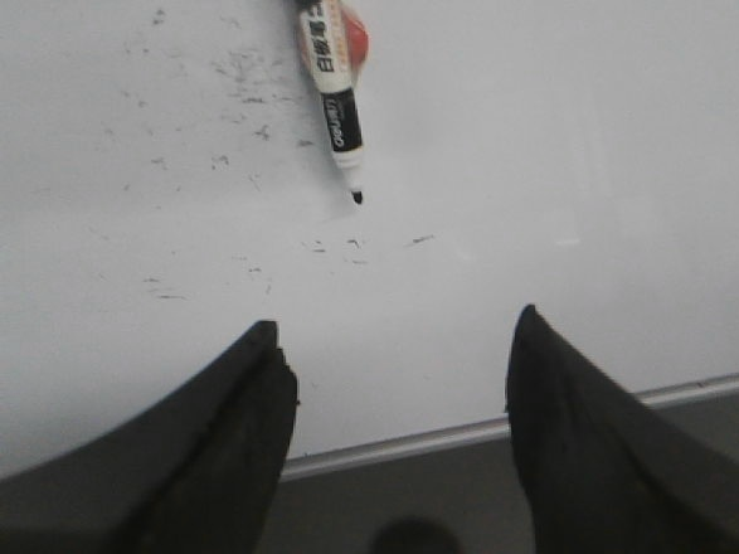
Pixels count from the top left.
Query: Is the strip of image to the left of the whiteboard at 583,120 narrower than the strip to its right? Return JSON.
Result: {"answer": "no"}
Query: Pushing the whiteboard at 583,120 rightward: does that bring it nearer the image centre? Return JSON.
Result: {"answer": "no"}
